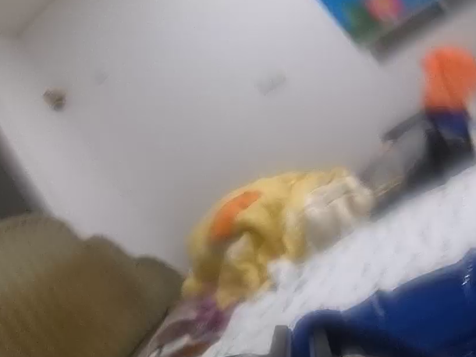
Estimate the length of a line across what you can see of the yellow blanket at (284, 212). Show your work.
True size: about 66.3 cm
Endpoints: (184, 284), (345, 170)
Size in pixels = sqrt((345 - 184)^2 + (284 - 170)^2) = 197 px
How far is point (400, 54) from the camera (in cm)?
234.1
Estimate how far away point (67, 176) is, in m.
2.21
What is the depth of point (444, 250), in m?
0.65
